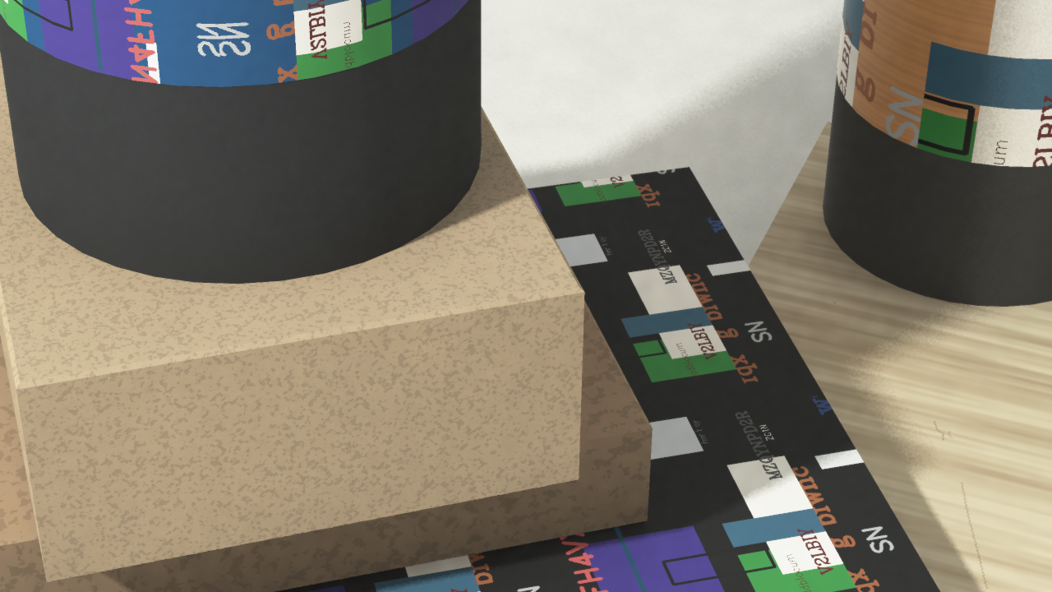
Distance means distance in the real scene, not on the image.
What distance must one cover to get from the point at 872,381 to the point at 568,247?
78 millimetres

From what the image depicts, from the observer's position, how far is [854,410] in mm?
503

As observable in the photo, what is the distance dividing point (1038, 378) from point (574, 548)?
0.442 feet

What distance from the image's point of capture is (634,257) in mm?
521

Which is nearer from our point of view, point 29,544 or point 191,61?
point 191,61

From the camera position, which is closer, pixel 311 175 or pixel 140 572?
pixel 311 175

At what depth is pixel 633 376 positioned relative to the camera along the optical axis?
48.4cm

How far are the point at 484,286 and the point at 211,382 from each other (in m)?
0.051

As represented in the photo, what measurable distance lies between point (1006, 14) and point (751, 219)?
102 millimetres

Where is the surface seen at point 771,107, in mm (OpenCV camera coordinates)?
(68, -52, 614)

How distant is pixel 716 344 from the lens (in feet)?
1.621

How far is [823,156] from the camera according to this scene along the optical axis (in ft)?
1.934

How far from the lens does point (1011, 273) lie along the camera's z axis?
1.738 feet

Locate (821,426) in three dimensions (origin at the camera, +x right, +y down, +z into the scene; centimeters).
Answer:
(6.3, 2.8, 47.1)

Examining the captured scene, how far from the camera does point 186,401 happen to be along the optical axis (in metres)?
0.378

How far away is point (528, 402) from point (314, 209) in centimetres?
5.3

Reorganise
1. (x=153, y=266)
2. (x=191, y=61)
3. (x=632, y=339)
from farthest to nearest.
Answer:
(x=632, y=339) → (x=153, y=266) → (x=191, y=61)

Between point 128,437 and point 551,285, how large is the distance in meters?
0.078

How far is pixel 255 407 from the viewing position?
1.258 ft

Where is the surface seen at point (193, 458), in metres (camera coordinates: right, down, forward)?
(-0.058, 0.028, 0.386)

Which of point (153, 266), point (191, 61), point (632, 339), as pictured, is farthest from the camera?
point (632, 339)

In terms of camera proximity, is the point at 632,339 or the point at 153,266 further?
the point at 632,339

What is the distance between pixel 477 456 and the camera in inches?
15.95
